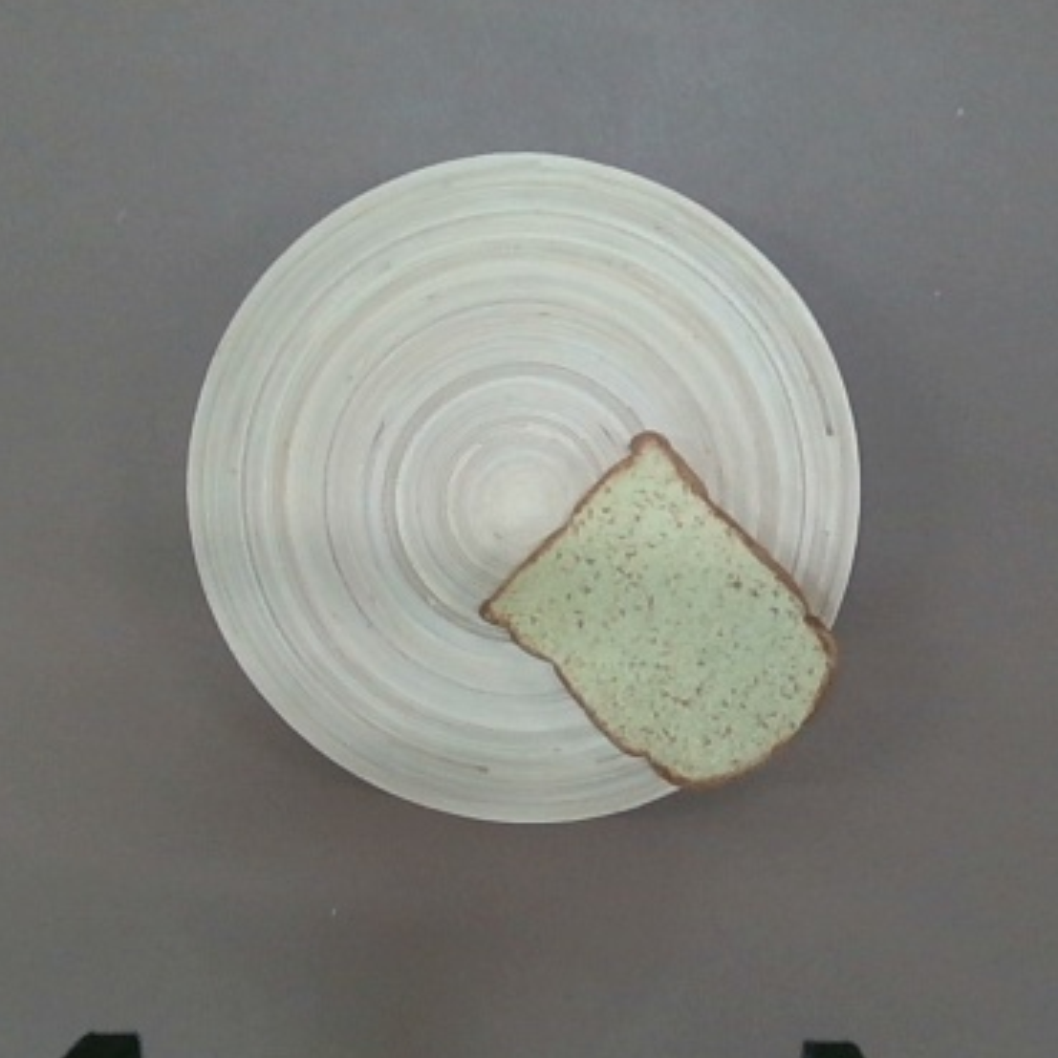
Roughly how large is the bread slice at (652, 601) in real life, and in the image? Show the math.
Real size ≈ 13.9 cm
Opposite edges: (568, 521), (792, 735)
Apparent size = sqrt((792 - 568)^2 + (735 - 521)^2) = 310 px
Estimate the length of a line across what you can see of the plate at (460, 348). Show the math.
Real size ≈ 29.9 cm
Opposite edges: (293, 723), (741, 236)
Apparent size = sqrt((741 - 293)^2 + (723 - 236)^2) = 662 px
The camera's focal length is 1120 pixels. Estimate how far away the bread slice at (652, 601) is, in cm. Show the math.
Depth = focal length * real size / apparent size = 1120 * 13.9 / 310 = 50.2 cm
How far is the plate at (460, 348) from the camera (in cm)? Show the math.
Depth = focal length * real size / apparent size = 1120 * 29.9 / 662 = 50.6 cm
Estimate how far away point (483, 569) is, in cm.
53.5
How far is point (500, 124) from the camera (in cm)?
48.7
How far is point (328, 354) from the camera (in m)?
0.492
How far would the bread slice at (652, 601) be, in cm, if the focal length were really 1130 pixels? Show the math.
Depth = focal length * real size / apparent size = 1130 * 13.9 / 310 = 50.7 cm
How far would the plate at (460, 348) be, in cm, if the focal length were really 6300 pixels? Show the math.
Depth = focal length * real size / apparent size = 6300 * 29.9 / 662 = 284.5 cm
